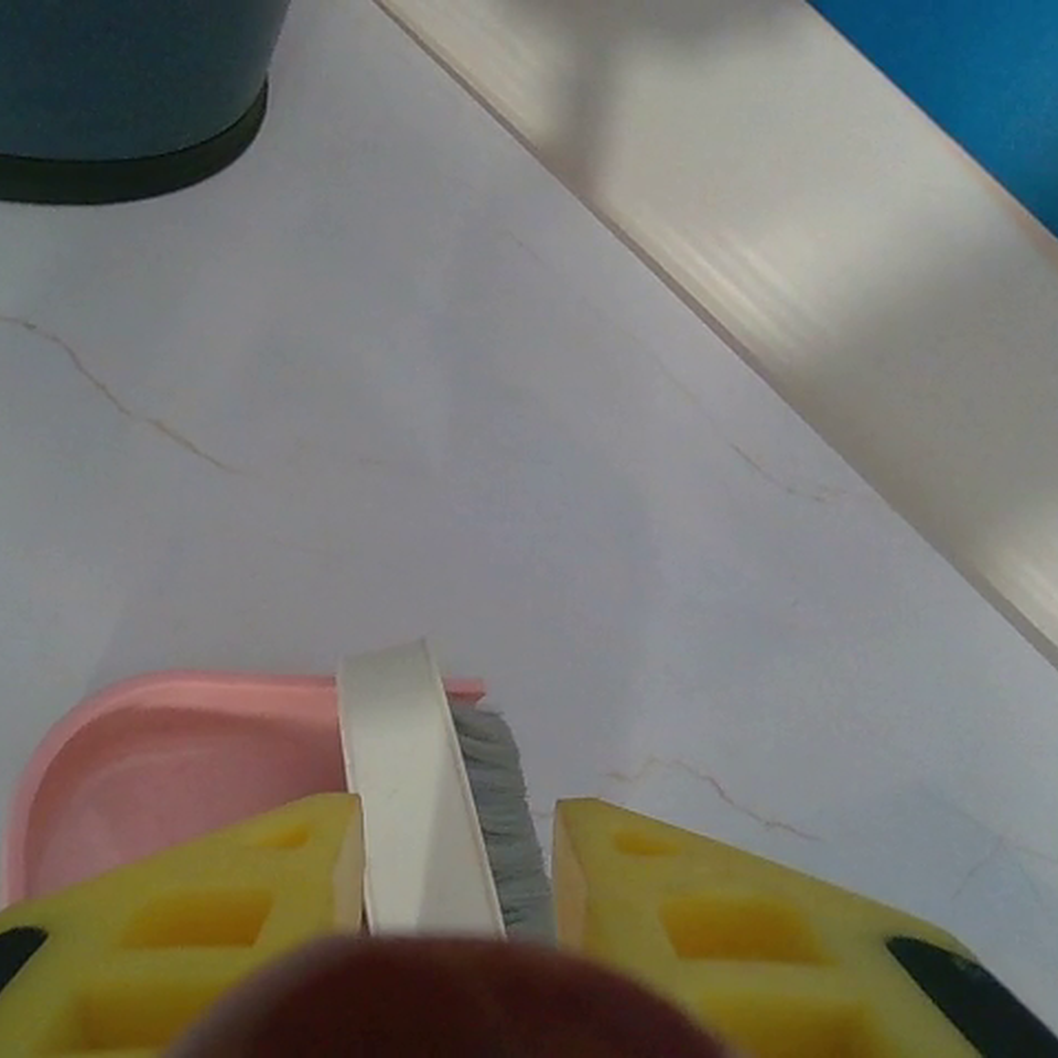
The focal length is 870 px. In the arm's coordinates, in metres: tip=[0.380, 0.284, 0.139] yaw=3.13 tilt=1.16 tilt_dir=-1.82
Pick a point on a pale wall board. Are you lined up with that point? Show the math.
Pale wall board: at (849, 287)
Where the gripper would land if lowered vertically: (176, 988)
Offset right in the image ≈ 0.253 m
Offset up in the image ≈ 0.319 m
Image right, in the arm's axes = (cos(yaw), sin(yaw)) = (cos(3.13), sin(3.13)) = (-1.000, 0.012)
Image up, in the arm's axes = (-sin(yaw), cos(yaw)) = (-0.012, -1.000)
Move = offset right × image right + offset up × image up = 0.253 × (-1.000, 0.012) + 0.319 × (-0.012, -1.000) = (-0.257, -0.316) m
New position = tip + move = (0.380, 0.284) + (-0.257, -0.316) = (0.123, -0.032) m
Length of the move = √((-0.257)² + (-0.316)²) = 0.407 m
Lined up (within 0.02 m)? 0.407 ≥ 0.02, so no
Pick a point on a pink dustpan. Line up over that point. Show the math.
Pink dustpan: at (139, 772)
Where the gripper would land if lowered vertically: (176, 988)
Offset right in the image ≈ -0.017 m
Offset up in the image ≈ 0.043 m
Image right, in the arm's axes = (cos(yaw), sin(yaw)) = (cos(3.13), sin(3.13)) = (-1.000, 0.012)
Image up, in the arm's axes = (-sin(yaw), cos(yaw)) = (-0.012, -1.000)
Move = offset right × image right + offset up × image up = -0.017 × (-1.000, 0.012) + 0.043 × (-0.012, -1.000) = (0.016, -0.043) m
New position = tip + move = (0.380, 0.284) + (0.016, -0.043) = (0.396, 0.241) m
Length of the move = √(0.016² + (-0.043)²) = 0.046 m
Already lined up (within 0.02 m)? 0.046 ≥ 0.02, so no
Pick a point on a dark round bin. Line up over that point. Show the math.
Dark round bin: at (12, 89)
Where the gripper would land if lowered vertically: (176, 988)
Offset right in the image ≈ -0.099 m
Offset up in the image ≈ 0.216 m
Image right, in the arm's axes = (cos(yaw), sin(yaw)) = (cos(3.13), sin(3.13)) = (-1.000, 0.012)
Image up, in the arm's axes = (-sin(yaw), cos(yaw)) = (-0.012, -1.000)
Move = offset right × image right + offset up × image up = -0.099 × (-1.000, 0.012) + 0.216 × (-0.012, -1.000) = (0.096, -0.217) m
New position = tip + move = (0.380, 0.284) + (0.096, -0.217) = (0.476, 0.067) m
Length of the move = √(0.096² + (-0.217)²) = 0.237 m
Already lined up (within 0.02 m)? 0.237 ≥ 0.02, so no
